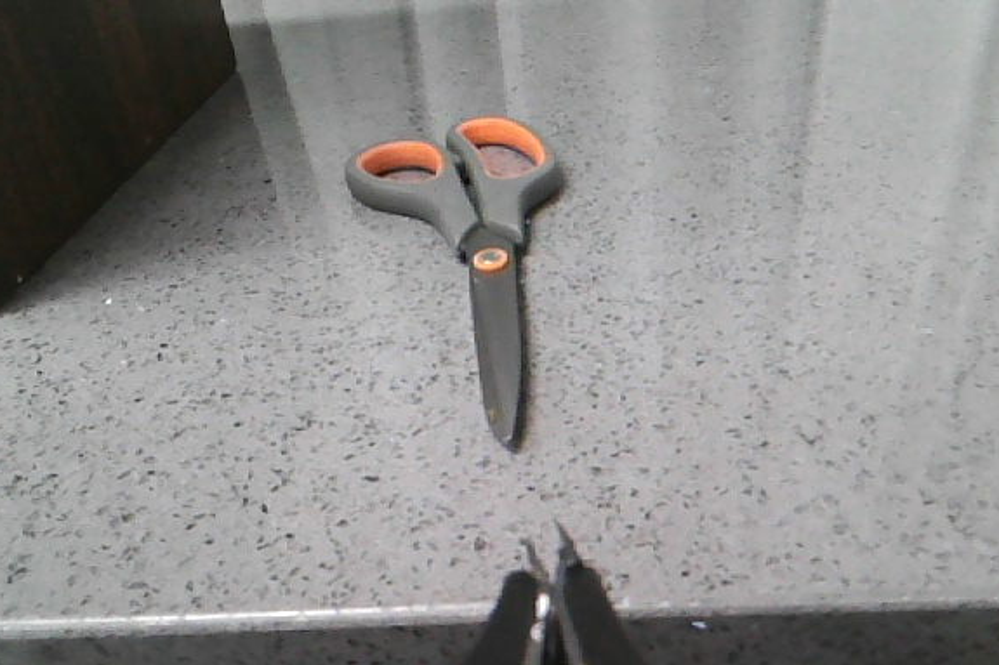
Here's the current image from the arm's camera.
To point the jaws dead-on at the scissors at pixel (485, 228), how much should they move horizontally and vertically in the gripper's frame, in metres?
left 0.020 m, up 0.025 m
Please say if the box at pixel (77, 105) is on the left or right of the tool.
left
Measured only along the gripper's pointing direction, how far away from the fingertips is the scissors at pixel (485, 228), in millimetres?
roughly 187 mm
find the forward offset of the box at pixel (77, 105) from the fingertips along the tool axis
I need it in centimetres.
roughly 23.8 cm
